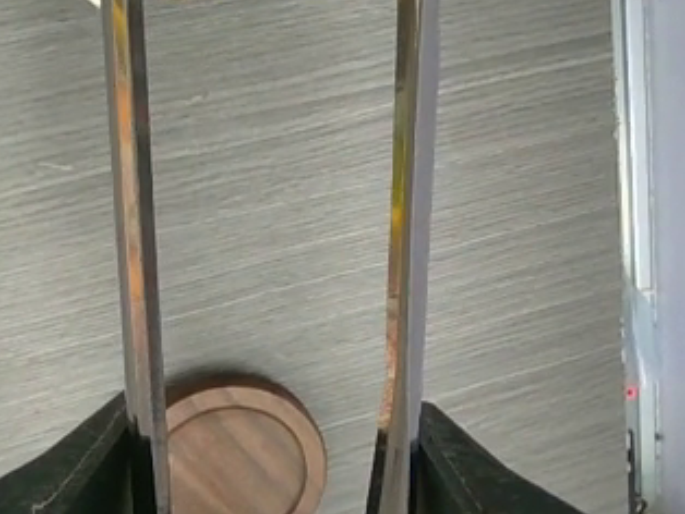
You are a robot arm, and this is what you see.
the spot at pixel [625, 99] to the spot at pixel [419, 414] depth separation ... 30.0 centimetres
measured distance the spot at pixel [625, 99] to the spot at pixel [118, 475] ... 37.5 centimetres
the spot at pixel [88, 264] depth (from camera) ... 33.3 centimetres
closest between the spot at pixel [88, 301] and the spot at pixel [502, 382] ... The spot at pixel [88, 301]
